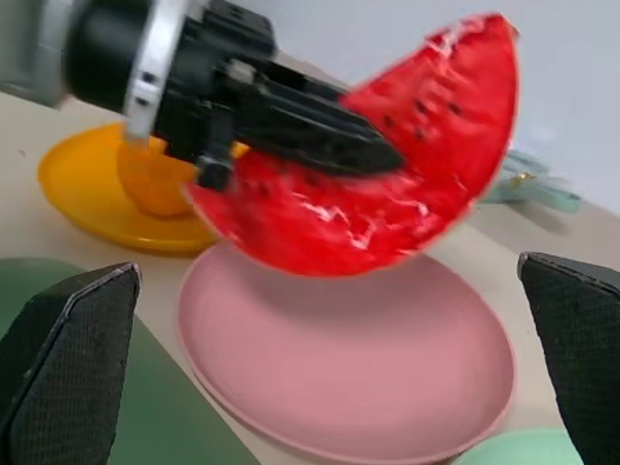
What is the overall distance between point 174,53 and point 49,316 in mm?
162

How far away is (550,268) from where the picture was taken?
0.095 meters

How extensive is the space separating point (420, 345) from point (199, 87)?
0.694ft

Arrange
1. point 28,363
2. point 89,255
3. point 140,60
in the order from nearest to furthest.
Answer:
point 28,363
point 140,60
point 89,255

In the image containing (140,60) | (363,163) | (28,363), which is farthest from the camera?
(363,163)

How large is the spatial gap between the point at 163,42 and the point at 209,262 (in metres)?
0.171

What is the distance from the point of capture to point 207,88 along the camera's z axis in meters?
0.215

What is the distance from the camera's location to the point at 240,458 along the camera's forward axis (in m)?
0.244

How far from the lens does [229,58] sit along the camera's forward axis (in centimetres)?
21.5

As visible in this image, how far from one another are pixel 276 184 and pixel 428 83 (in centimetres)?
8.4

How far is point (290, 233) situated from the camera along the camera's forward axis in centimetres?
26.5

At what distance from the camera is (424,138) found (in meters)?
0.264

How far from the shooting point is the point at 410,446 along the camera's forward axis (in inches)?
10.48

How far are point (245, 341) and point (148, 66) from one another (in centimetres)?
16.5

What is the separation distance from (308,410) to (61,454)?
22.1 cm

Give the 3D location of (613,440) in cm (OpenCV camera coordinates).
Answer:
(4.2, 2.9, 7.7)

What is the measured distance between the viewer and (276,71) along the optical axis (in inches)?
9.53

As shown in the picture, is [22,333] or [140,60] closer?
[22,333]

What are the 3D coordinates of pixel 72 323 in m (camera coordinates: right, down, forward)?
(-0.031, 0.012, 0.070)

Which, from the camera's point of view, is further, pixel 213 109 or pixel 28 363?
pixel 213 109

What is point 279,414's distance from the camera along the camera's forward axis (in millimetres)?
270

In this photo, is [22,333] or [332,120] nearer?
[22,333]

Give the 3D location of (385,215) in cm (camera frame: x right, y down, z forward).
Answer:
(3.6, -0.8, 26.6)
